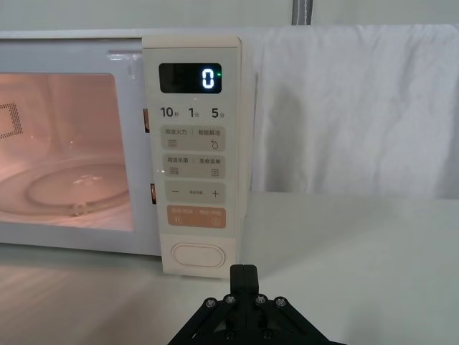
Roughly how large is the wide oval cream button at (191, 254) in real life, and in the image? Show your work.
Actual span ≈ 5.7 cm
Opposite edges: (171, 253), (225, 257)
Span in the image = √((225 − 171)² + (257 − 253)²) = 54 px
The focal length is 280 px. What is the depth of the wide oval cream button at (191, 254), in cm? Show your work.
Distance from the camera = focal length × actual span / span in the image = 280 × 5.7 / 54 = 29.6 cm
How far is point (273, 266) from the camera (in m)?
0.348
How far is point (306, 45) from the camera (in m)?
0.529
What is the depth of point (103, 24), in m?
0.711
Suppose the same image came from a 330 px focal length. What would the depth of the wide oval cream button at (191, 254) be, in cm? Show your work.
Distance from the camera = focal length × actual span / span in the image = 330 × 5.7 / 54 = 34.8 cm
